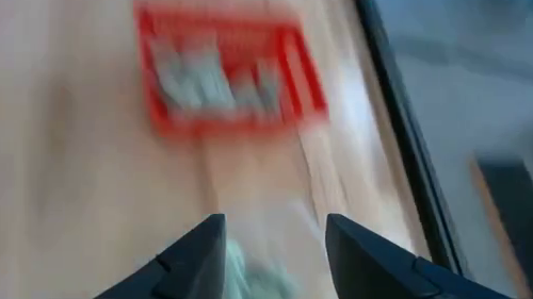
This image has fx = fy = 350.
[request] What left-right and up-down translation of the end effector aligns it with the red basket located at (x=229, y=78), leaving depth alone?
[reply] 1.2 inches left and 1.0 inches up.
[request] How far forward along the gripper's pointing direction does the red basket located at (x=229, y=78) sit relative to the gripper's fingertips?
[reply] Around 9.3 inches forward.
